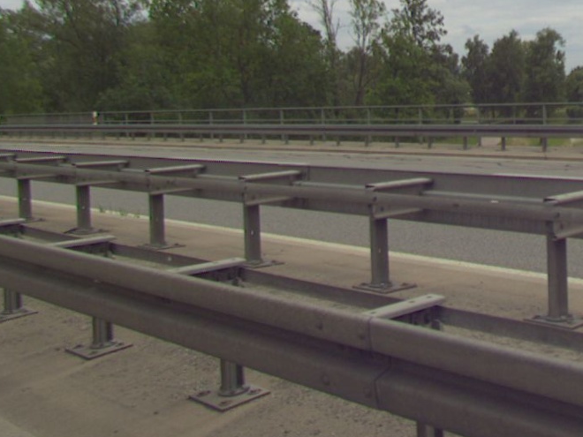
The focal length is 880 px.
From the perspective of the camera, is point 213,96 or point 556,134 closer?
point 556,134

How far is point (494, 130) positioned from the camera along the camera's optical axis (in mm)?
21254

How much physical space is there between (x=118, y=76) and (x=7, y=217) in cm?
7582

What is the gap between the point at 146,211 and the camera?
11408 millimetres

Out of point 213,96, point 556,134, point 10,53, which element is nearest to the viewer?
point 556,134

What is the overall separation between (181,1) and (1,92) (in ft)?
65.8

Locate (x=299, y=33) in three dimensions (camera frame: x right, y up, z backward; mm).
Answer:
(447, 12527, -62206)

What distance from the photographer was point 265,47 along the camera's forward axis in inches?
2474

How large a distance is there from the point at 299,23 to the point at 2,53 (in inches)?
1073

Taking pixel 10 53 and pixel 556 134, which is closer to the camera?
pixel 556 134

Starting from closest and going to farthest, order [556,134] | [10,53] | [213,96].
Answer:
[556,134], [213,96], [10,53]

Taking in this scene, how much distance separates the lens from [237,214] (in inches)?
408

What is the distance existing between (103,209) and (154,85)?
73.9 m

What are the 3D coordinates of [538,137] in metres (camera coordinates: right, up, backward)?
(5.72, 1.80, -20.06)

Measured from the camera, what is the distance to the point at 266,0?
63.7 metres

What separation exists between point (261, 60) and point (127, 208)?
54.4m

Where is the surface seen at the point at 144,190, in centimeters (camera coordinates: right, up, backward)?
(-123, 26, -823)

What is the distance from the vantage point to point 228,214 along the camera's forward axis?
10562 millimetres

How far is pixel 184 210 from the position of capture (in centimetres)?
1120

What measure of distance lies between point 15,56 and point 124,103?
361 inches

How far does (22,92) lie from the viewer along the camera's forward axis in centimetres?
7953

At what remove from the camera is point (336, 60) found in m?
64.3
